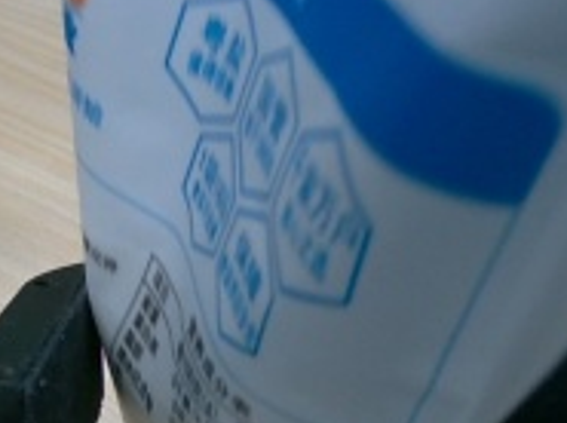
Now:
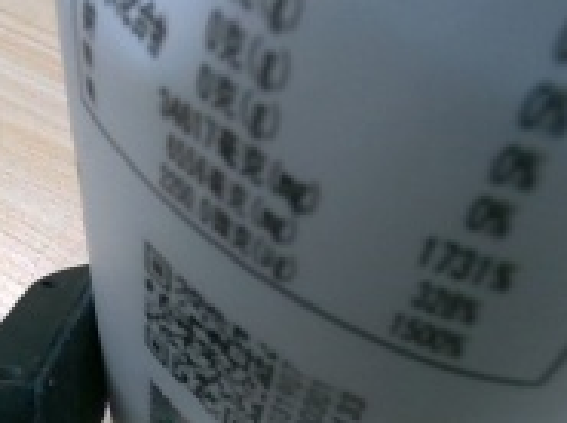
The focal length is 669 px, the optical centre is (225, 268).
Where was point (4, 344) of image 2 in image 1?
on the gripper
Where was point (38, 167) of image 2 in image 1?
hidden
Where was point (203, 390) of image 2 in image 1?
out of view
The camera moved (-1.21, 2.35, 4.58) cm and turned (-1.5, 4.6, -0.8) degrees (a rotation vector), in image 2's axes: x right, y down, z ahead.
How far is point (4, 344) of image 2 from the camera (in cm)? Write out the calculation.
Match in image 1: it moves with the camera, so can't triangulate
Estimated depth ~ 7.4 cm
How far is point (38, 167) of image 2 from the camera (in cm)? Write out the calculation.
Match in image 1: hidden, so can't triangulate
Estimated depth ~ 17.4 cm
